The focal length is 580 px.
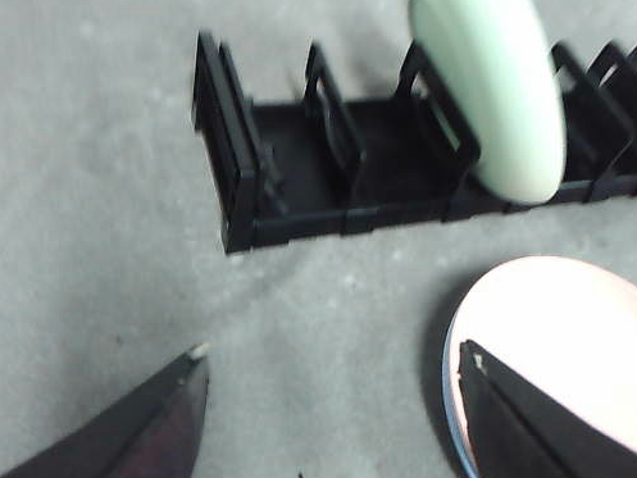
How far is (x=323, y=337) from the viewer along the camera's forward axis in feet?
1.167

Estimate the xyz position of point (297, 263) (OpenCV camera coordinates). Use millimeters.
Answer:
(-13, 16, 381)

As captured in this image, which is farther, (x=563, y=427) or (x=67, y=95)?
(x=67, y=95)

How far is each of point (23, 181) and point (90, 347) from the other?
123 mm

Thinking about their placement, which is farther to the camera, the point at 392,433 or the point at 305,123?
the point at 305,123

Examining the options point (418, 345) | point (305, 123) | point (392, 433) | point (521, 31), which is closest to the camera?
point (521, 31)

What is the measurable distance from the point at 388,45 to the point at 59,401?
40.6 cm

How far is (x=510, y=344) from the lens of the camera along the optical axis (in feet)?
1.241

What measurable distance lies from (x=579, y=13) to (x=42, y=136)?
1.908 feet

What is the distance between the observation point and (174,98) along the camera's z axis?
0.440 m

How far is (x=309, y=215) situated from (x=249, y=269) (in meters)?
0.052

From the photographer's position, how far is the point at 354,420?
331 mm

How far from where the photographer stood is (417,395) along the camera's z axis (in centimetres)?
34.8

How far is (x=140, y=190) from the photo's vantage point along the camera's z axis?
1.266 feet

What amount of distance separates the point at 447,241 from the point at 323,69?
0.151 meters

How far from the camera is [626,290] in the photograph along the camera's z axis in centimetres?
39.2

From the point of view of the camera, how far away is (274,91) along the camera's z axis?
1.541ft

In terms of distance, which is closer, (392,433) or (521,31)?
(521,31)

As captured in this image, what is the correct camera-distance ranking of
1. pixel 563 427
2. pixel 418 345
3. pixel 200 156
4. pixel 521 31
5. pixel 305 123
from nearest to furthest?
pixel 563 427 → pixel 521 31 → pixel 418 345 → pixel 200 156 → pixel 305 123

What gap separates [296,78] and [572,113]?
237mm

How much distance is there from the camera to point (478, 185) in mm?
416

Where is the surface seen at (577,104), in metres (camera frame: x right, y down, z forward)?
(0.219, -0.114, 0.486)

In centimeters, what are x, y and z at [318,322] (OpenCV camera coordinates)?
(0.0, 5.1, 36.0)
